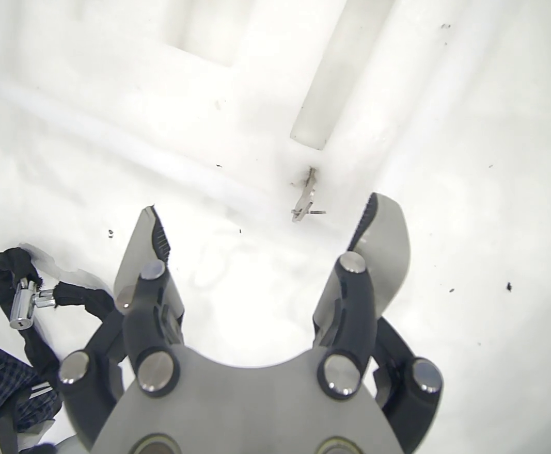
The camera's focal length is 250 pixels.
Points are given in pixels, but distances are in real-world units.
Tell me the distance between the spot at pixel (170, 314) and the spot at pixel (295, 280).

roughly 15.1 centimeters

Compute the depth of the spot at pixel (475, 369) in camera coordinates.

roughly 23.3 centimeters

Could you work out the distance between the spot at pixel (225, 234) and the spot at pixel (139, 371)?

roughly 16.0 centimeters

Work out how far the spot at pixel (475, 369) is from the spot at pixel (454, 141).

roughly 21.2 centimeters

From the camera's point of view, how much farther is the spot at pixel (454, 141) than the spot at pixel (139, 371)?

roughly 10.5 centimeters

